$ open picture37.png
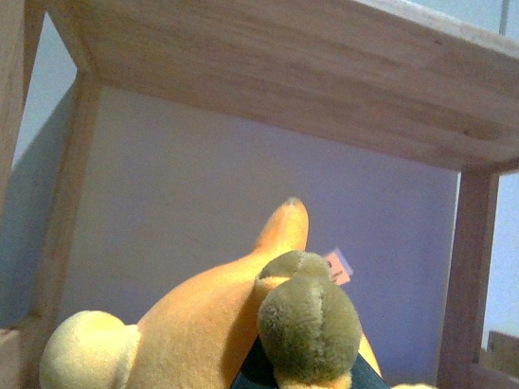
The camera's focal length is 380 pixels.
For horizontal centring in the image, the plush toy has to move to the right.
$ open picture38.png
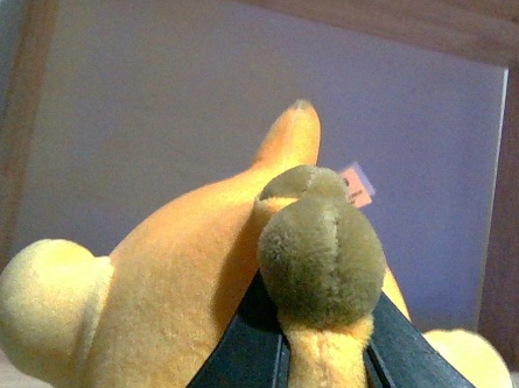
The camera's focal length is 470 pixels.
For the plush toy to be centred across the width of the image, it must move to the right.
